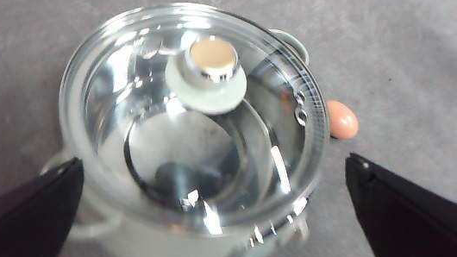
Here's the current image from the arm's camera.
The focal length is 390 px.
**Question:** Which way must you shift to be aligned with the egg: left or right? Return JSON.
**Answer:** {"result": "right"}

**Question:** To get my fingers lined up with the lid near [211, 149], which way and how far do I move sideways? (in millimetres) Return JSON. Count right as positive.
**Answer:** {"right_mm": -4}

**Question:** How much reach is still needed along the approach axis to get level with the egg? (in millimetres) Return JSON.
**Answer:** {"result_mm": 348}

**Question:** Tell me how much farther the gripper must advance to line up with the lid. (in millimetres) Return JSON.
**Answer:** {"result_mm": 274}

